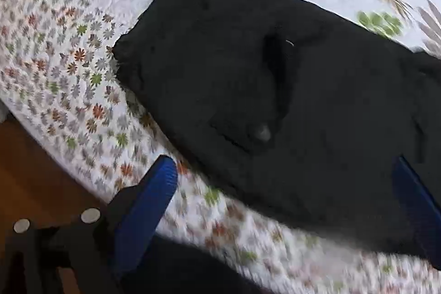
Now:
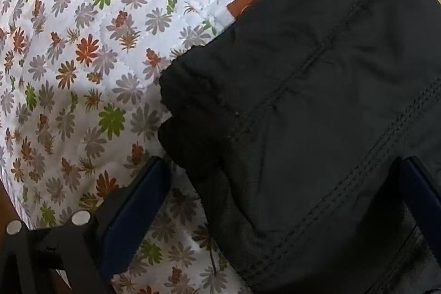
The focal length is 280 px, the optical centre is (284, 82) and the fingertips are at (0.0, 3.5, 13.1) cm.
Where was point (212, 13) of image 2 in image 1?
[132, 23]
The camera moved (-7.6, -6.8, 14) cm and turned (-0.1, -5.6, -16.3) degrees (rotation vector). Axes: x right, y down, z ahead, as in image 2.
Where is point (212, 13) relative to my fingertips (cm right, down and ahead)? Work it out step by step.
In image 1: (132, 23)
Lens distortion: too large to triangulate
Depth by eye ≈ 13.7 cm
Right of the camera ≈ -3.7 cm
Down from the camera ≈ -3.5 cm
Offset = (right, down, depth) - fingertips = (-3.7, -3.5, 13.7) - (0.0, 3.5, 13.1) = (-3.7, -7.0, 0.6) cm
Between the fingers? no
